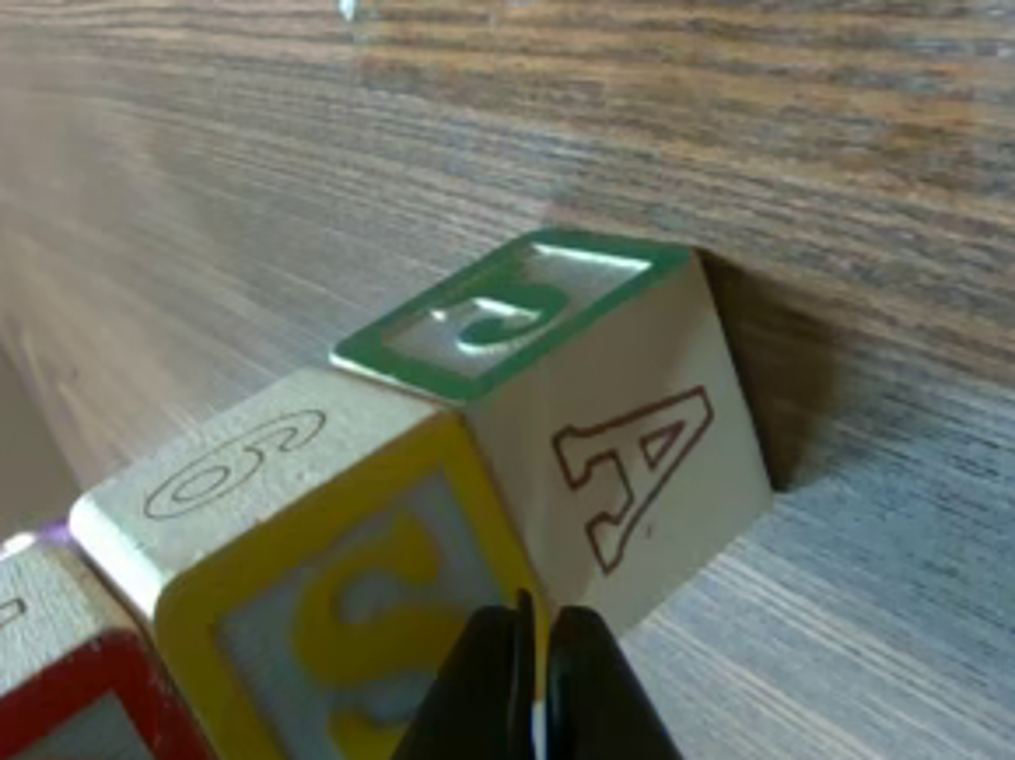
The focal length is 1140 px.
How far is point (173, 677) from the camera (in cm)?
8.4
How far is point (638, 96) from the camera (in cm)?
10.9
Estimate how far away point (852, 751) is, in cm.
13.5
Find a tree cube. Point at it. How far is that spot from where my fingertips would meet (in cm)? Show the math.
Where the fingertips would meet: pixel (536, 658), depth ≈ 9.5 cm
Tree cube: pixel (561, 337), depth ≈ 10.3 cm
Forward = object depth - fingertip depth = 10.3 - 9.5 = 0.8 cm
Right of the fingertips ≈ 0.2 cm
Down from the fingertips ≈ -2.6 cm
Total distance = √(forward² + right² + down²) = √(0.8² + 0.2² + (-2.6)²) = 2.7 cm
